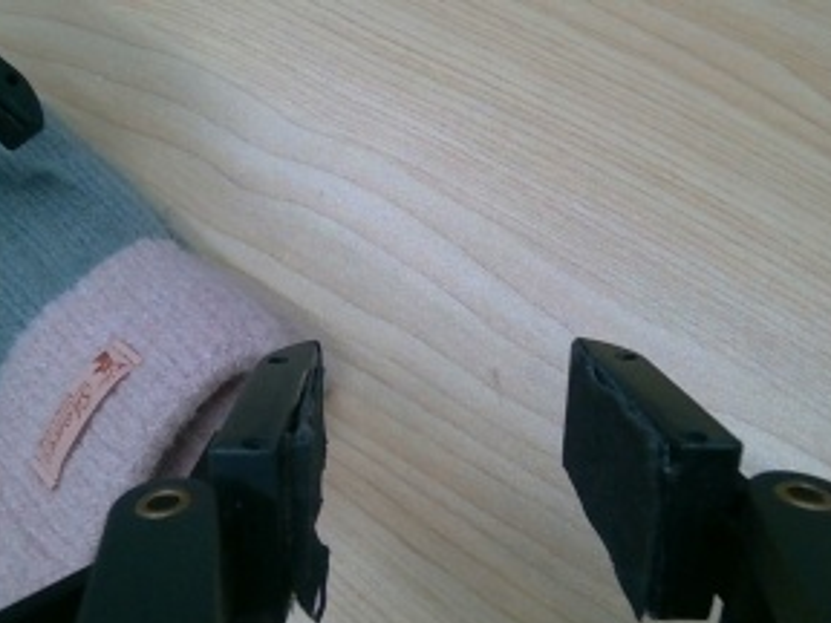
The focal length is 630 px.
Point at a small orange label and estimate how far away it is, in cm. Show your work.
Location: (116, 361)
Edge pixels: (39, 473), (126, 344)
Span in pixels = sqrt((126 - 39)^2 + (473 - 344)^2) = 156 px
Actual span ≈ 3.2 cm
Depth = focal length * actual span / span in pixels = 630 * 3.2 / 156 = 12.9 cm
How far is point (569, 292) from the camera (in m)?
0.171
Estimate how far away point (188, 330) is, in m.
0.135
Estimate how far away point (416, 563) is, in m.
0.150
